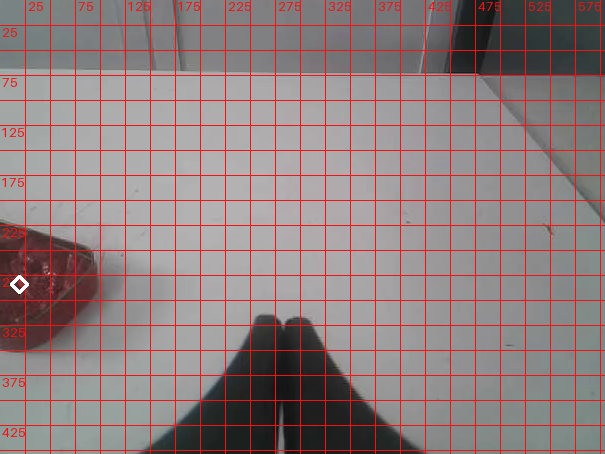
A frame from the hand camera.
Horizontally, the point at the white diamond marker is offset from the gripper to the left.
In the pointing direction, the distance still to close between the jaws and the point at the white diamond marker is 10 centimetres.
